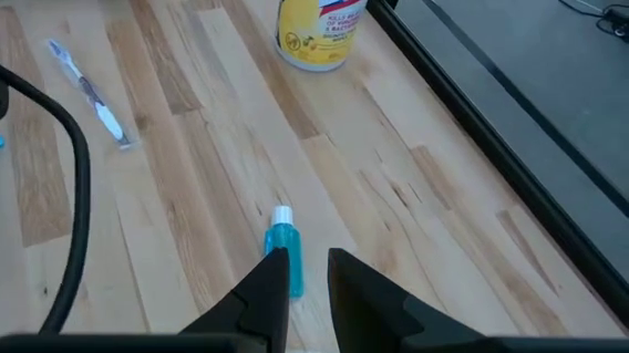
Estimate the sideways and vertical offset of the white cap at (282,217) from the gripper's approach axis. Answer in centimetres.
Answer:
left 0.3, down 8.8
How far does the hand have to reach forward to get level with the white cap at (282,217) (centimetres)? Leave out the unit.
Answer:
24.0
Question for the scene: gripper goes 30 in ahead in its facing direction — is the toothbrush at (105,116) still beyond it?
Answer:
No
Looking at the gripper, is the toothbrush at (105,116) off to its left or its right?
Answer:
left
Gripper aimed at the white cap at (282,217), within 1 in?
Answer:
No
